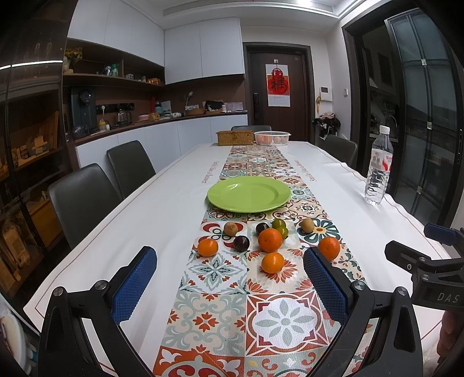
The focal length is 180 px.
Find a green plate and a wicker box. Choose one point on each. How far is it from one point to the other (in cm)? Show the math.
Green plate: at (239, 194), depth: about 49.1 cm
Wicker box: at (226, 138), depth: about 121.0 cm
Offset across the image: about 41.0 cm
Depth offset = 121.0 - 49.1 = 71.9 cm
Distance = sqrt(offset across the image^2 + depth offset^2) = sqrt(41.0^2 + 71.9^2) = 82.8 cm
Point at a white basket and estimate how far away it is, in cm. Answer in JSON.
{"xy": [264, 138], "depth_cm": 116.3}
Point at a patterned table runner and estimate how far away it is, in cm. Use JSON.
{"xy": [237, 320], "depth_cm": 18.3}
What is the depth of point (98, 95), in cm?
111.6
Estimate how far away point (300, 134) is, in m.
2.443
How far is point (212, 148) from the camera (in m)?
1.176
